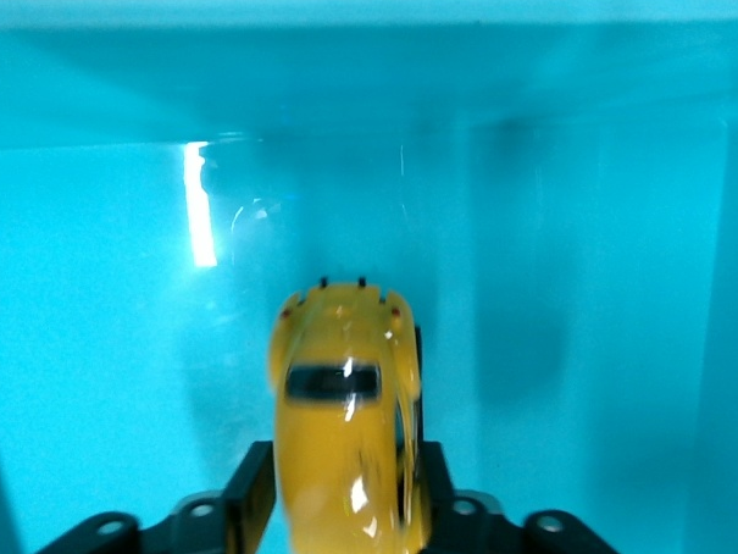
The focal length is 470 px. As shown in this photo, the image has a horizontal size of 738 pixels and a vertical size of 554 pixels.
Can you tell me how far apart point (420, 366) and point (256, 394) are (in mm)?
61

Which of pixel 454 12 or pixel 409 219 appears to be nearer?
pixel 454 12

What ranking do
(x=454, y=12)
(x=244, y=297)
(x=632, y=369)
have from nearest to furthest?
(x=454, y=12) < (x=244, y=297) < (x=632, y=369)

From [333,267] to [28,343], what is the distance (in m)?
0.106

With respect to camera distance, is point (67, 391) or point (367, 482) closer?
point (367, 482)

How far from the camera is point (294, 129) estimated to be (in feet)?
0.487

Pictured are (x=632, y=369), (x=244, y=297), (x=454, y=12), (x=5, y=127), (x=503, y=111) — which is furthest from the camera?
(x=632, y=369)

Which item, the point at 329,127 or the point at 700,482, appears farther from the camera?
the point at 700,482

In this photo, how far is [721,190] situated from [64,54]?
0.216 meters

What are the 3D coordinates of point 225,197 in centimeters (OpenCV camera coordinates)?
(-4.7, -2.6, 15.6)

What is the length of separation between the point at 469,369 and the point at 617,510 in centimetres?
10.8

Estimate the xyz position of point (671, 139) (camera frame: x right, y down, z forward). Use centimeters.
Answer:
(11.3, -5.1, 17.5)

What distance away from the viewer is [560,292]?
0.587 feet

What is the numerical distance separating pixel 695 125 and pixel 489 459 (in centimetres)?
15.2

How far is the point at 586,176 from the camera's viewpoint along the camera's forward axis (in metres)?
0.171

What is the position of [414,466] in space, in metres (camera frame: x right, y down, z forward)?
(0.013, 0.056, 0.139)

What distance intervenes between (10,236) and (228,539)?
11.8 centimetres

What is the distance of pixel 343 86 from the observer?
0.101 meters

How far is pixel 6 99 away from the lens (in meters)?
0.093

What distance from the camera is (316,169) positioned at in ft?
0.516

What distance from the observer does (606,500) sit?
0.209 m

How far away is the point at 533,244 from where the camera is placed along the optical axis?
0.565ft

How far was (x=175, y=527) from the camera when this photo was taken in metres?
0.109
